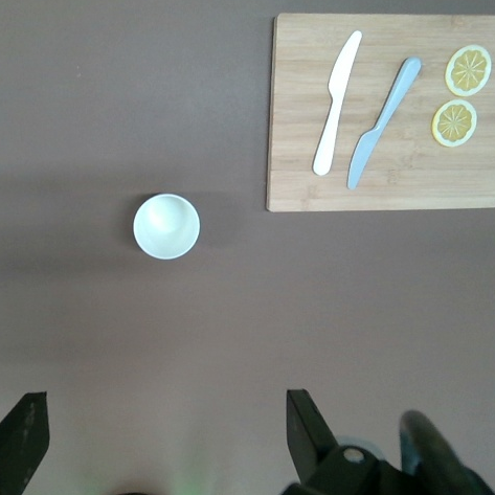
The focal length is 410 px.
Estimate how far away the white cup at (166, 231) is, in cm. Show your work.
Physical size ≈ 8.2 cm
Edge pixels: (166, 194), (166, 259)
Size in the image = 259 - 194 = 65 px
Depth = focal length * physical size / size in the image = 410 * 8.2 / 65 = 51.7 cm
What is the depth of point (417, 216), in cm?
57.0
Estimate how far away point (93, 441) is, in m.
0.64
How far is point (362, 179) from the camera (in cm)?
53.9
